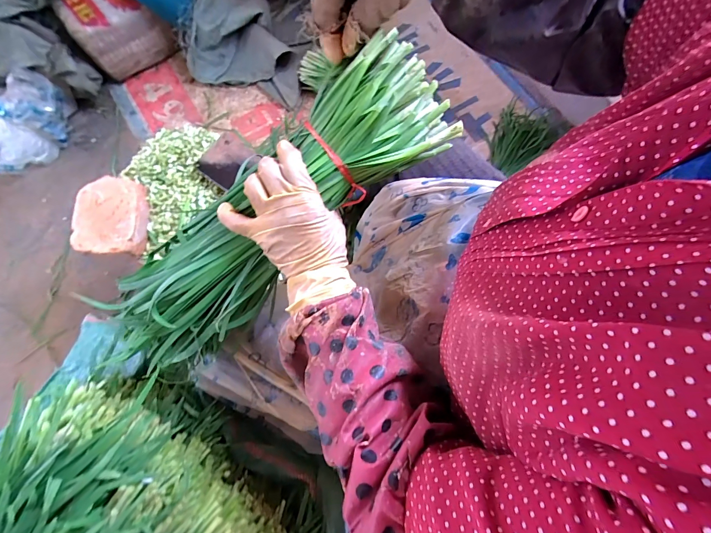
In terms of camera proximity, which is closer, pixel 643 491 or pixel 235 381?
pixel 643 491

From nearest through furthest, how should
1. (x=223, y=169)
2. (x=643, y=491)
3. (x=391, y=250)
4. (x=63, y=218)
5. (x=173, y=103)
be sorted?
(x=643, y=491), (x=391, y=250), (x=223, y=169), (x=63, y=218), (x=173, y=103)

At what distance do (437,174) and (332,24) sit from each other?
24.7 cm

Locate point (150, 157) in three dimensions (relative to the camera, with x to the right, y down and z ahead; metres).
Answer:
(-0.420, -0.223, 0.654)

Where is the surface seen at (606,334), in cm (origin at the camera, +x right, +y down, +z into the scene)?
(10.2, 2.8, 12.9)

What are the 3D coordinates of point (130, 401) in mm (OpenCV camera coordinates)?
(-279, 168, 396)

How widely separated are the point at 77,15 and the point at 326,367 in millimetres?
1128

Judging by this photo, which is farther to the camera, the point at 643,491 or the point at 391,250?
the point at 391,250

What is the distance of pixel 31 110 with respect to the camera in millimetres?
816

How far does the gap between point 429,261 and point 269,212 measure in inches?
6.77

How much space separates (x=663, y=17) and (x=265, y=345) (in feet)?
1.609

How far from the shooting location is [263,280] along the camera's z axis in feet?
1.108

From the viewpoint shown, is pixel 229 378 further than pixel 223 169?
No

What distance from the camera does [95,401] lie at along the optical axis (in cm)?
36.0

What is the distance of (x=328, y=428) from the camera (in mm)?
259

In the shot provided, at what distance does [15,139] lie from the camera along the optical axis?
2.742 feet

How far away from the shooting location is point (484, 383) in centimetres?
22.0

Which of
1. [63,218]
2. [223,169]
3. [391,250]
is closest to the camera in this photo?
[391,250]

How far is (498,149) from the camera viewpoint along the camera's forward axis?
3.071 feet

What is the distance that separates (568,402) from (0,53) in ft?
4.223

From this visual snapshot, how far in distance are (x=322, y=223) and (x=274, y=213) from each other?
0.043 metres

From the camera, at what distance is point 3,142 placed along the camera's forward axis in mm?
835

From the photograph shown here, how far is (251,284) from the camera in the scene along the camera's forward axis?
1.109 feet
